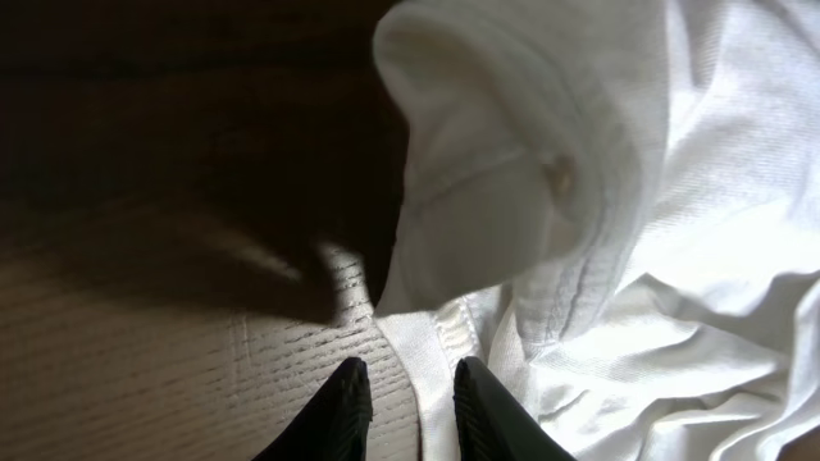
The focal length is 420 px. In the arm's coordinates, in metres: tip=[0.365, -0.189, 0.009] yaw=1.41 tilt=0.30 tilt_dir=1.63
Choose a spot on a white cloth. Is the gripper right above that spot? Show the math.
White cloth: pixel (607, 242)
Where the gripper would land: (394, 342)
Gap right in the picture ≈ 0.055 m
Gap up in the picture ≈ 0.025 m
Picture right, in the arm's axes = (cos(yaw), sin(yaw)) = (cos(1.41), sin(1.41)) = (0.160, 0.987)
Picture up, in the arm's axes = (-sin(yaw), cos(yaw)) = (-0.987, 0.160)
Move = gap right * picture right + gap up * picture up = 0.055 * (0.160, 0.987) + 0.025 * (-0.987, 0.160) = (-0.016, 0.058) m
Goal = tip + move = (0.365, -0.189) + (-0.016, 0.058) = (0.349, -0.131) m
Length of the move = sqrt((-0.016)^2 + 0.058^2) = 0.060 m
Lined up (within 0.02 m)? 0.060 >= 0.02, so no
